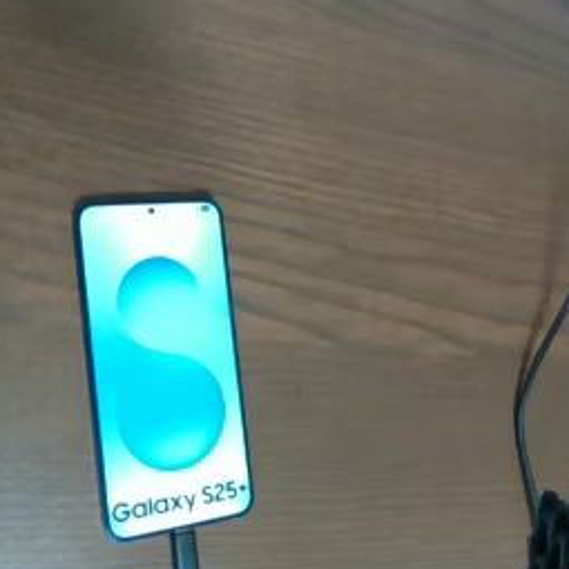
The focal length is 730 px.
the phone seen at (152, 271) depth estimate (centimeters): 34.7
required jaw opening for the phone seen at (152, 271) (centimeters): 7.3
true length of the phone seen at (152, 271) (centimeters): 15.9
